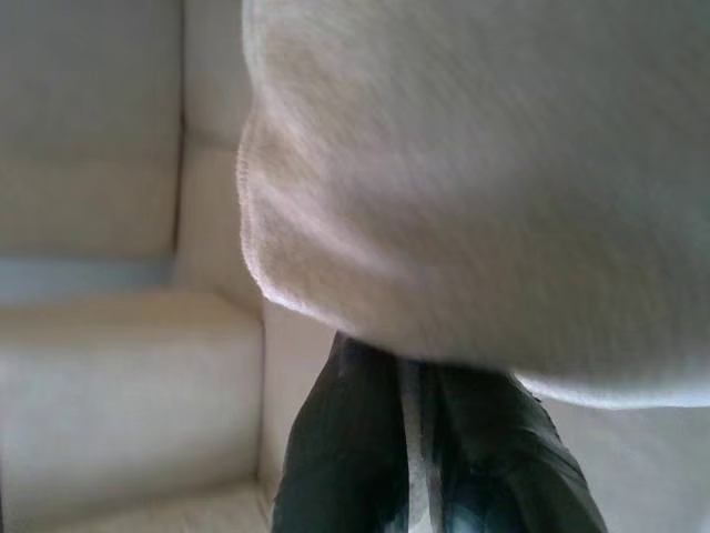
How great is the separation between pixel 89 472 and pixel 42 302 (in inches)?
12.46

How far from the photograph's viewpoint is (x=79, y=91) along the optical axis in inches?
32.82

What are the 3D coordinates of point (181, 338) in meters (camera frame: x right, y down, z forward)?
(-0.309, 0.121, 0.784)

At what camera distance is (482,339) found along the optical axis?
0.198 feet

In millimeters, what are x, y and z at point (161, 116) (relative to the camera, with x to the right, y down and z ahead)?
(-404, -319, 915)

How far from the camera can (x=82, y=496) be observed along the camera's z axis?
787 millimetres

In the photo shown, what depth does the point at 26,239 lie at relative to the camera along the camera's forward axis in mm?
884

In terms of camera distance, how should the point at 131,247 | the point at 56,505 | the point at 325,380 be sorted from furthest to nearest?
the point at 131,247 → the point at 56,505 → the point at 325,380

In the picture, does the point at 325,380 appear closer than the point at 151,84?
Yes

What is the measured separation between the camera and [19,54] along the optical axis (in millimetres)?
785

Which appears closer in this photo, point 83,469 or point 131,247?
point 83,469

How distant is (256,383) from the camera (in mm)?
866

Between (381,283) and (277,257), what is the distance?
18mm

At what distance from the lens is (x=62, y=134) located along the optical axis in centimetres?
84.5

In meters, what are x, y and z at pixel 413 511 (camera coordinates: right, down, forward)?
(0.009, 0.036, 0.066)

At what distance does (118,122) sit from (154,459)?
65.5 centimetres

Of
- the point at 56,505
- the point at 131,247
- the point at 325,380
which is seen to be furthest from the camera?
the point at 131,247

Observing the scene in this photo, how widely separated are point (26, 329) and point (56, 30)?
1.764 ft

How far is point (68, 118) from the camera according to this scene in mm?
840

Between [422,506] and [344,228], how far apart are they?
0.044 metres

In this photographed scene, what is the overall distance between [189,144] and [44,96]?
0.878 feet

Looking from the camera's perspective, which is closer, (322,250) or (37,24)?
(322,250)

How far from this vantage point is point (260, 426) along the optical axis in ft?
2.965
